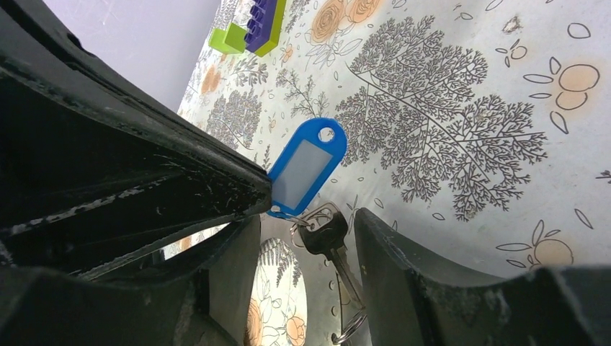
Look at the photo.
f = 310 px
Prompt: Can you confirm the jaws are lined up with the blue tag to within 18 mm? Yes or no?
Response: no

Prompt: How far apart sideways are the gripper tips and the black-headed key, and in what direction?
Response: right by 10 mm

